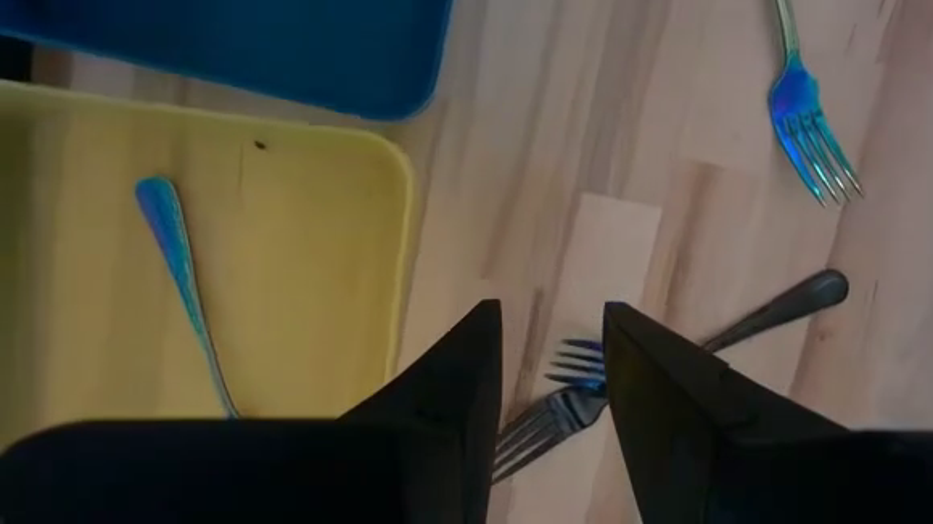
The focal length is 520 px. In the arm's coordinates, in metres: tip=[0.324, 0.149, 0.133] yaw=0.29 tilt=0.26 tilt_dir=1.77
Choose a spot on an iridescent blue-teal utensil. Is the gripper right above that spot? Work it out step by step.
Iridescent blue-teal utensil: pixel (155, 188)
Going straight down, the gripper lands at: (533, 252)
Gap right in the picture: about -0.171 m
Gap up in the picture: about 0.032 m
Picture right, in the arm's axes = (cos(yaw), sin(yaw)) = (cos(0.29), sin(0.29)) = (0.958, 0.286)
Picture up, in the arm's axes = (-sin(yaw), cos(yaw)) = (-0.286, 0.958)
Move = gap right * picture right + gap up * picture up = -0.171 * (0.958, 0.286) + 0.032 * (-0.286, 0.958) = (-0.173, -0.018) m
Target = tip + move = (0.324, 0.149) + (-0.173, -0.018) = (0.151, 0.131) m
Distance to move = sqrt((-0.173)^2 + (-0.018)^2) = 0.174 m
Lined up (within 0.02 m)? 0.174 >= 0.02, so no
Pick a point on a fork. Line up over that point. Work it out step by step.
Fork: pixel (813, 148)
Going straight down, the gripper lands at: (533, 252)
Gap right in the picture: about 0.138 m
Gap up in the picture: about 0.051 m
Picture right, in the arm's axes = (cos(yaw), sin(yaw)) = (cos(0.29), sin(0.29)) = (0.958, 0.286)
Picture up, in the arm's axes = (-sin(yaw), cos(yaw)) = (-0.286, 0.958)
Move = gap right * picture right + gap up * picture up = 0.138 * (0.958, 0.286) + 0.051 * (-0.286, 0.958) = (0.118, 0.088) m
Target = tip + move = (0.324, 0.149) + (0.118, 0.088) = (0.442, 0.237) m
Distance to move = sqrt(0.118^2 + 0.088^2) = 0.147 m
Already lined up (within 0.02 m)? 0.147 >= 0.02, so no
